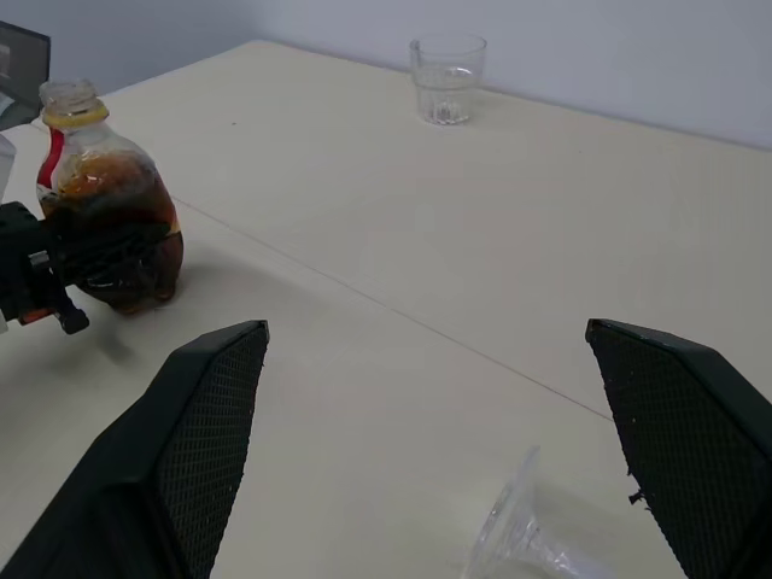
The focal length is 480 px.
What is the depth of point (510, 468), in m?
0.245
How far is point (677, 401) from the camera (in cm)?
7.4
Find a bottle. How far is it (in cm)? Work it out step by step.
Pixel: (100, 183)
Edges: (50, 82), (152, 303)
Size in pixels = √((152 − 50)² + (303 − 82)²) = 243 px
Physical size ≈ 15.4 cm
Depth = focal length × physical size ÷ size in pixels = 480 × 15.4 ÷ 243 = 30.4 cm
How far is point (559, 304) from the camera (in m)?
0.329
